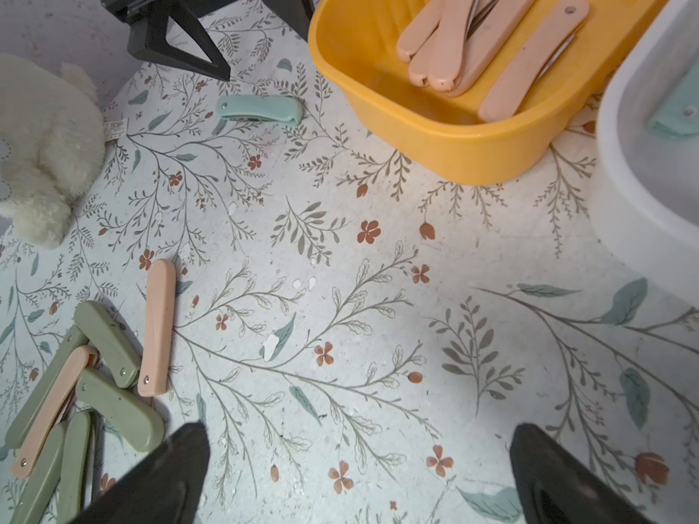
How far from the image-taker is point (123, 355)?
0.834 feet

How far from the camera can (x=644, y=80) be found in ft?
0.440

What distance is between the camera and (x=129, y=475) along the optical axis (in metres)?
0.073

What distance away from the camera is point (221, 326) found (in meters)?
0.241

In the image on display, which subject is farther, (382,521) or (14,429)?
(14,429)

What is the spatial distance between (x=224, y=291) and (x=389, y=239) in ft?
0.438

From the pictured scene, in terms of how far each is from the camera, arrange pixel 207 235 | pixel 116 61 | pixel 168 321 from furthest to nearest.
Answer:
pixel 116 61 > pixel 207 235 > pixel 168 321

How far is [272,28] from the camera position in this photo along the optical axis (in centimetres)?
33.3

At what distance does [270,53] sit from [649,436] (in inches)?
15.17

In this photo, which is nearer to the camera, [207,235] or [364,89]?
[364,89]

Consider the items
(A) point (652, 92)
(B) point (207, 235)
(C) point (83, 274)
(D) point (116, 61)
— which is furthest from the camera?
(D) point (116, 61)

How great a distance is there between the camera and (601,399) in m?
0.146

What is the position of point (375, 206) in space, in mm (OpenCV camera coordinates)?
(18, -36, 223)

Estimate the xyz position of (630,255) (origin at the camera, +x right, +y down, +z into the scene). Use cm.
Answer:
(12.7, -0.3, 14.0)

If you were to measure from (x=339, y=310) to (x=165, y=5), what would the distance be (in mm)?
214

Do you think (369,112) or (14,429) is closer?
(369,112)

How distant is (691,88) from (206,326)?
0.323 meters

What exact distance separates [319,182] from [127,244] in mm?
200

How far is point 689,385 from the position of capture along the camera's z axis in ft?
0.446

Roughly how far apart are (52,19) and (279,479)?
53.5 centimetres

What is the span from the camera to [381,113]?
167 millimetres

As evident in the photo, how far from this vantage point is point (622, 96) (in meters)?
0.119

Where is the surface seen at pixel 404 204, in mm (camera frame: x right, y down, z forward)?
(38, -36, 215)
